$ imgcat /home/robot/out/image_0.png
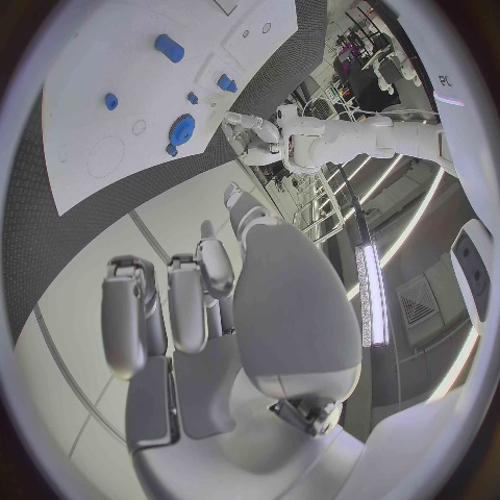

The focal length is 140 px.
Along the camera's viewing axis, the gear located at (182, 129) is 8.7 inches out.
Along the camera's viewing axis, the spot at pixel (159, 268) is 37.8 inches out.
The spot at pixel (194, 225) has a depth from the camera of 45.8 inches.
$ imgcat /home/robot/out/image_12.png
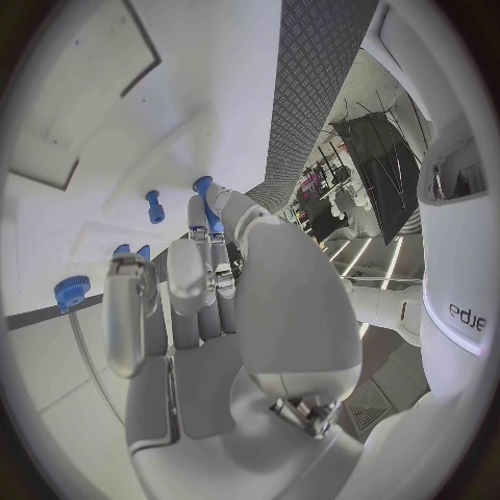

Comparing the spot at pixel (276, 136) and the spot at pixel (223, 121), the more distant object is the spot at pixel (276, 136).
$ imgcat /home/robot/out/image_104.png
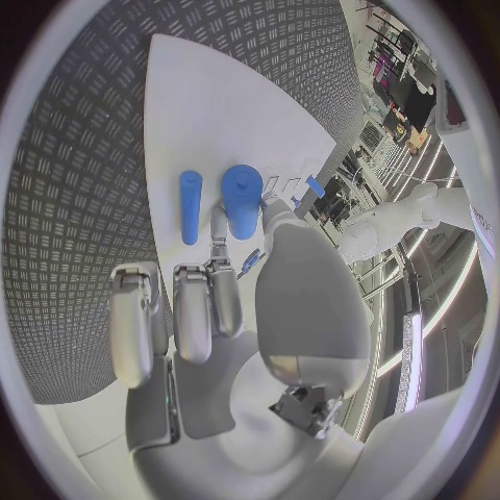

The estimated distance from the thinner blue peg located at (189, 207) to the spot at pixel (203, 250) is 3.5 inches.
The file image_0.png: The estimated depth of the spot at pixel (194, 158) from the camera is 15.4 inches.
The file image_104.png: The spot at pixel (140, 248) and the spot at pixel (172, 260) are 1.6 inches apart.
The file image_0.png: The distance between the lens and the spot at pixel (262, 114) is 19.4 inches.
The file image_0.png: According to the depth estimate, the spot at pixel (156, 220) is 39.2 inches from the camera.
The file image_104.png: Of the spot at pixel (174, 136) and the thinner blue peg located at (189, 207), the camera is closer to the spot at pixel (174, 136).
